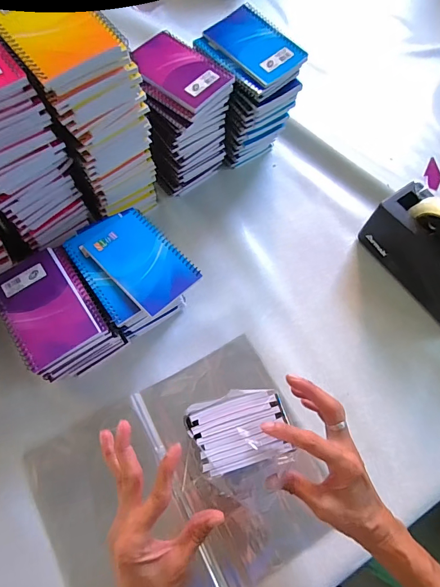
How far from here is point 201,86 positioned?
474 mm

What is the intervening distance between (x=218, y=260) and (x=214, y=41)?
1.001ft

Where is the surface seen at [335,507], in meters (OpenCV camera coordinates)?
(0.103, 0.191, 0.326)

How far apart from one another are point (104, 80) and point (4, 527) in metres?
0.509

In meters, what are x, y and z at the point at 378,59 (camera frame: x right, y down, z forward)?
(0.361, -0.530, 0.826)

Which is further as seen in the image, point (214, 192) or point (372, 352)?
point (214, 192)

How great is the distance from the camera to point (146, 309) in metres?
0.425

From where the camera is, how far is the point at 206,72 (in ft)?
1.579

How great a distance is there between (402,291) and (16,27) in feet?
1.863

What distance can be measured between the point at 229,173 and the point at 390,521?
0.528m

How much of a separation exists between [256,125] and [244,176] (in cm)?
9.2

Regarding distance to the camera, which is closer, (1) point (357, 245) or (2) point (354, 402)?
(2) point (354, 402)

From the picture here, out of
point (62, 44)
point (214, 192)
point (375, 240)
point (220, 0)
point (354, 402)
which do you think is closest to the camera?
point (62, 44)

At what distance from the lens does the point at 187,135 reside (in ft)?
1.629

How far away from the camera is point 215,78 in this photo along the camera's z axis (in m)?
0.480

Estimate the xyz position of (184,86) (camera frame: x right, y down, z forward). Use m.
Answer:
(-0.046, -0.268, 0.472)

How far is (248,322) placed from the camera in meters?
0.527

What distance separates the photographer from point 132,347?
509 mm

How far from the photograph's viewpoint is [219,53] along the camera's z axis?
50.8cm

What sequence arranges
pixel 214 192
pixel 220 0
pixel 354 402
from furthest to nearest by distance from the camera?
pixel 220 0, pixel 214 192, pixel 354 402

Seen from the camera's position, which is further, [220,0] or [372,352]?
[220,0]

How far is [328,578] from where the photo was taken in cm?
41.6

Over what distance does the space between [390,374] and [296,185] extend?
34.2 centimetres
